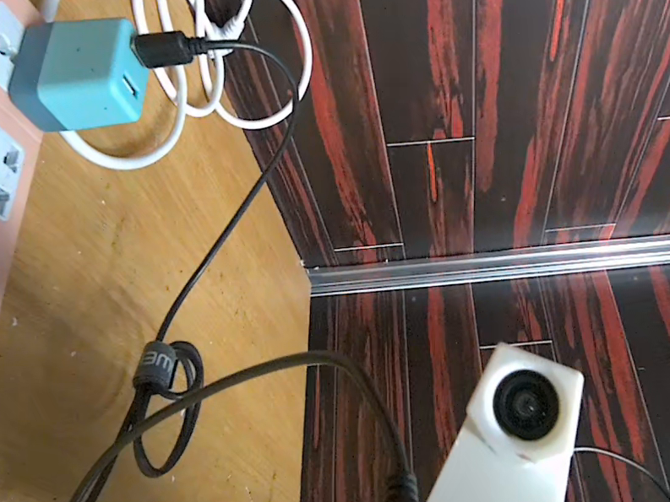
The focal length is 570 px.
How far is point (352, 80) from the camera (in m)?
0.62
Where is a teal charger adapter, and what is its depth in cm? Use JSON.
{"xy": [81, 74], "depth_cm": 24.2}
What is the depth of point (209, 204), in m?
0.52
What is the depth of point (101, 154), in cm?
34.1
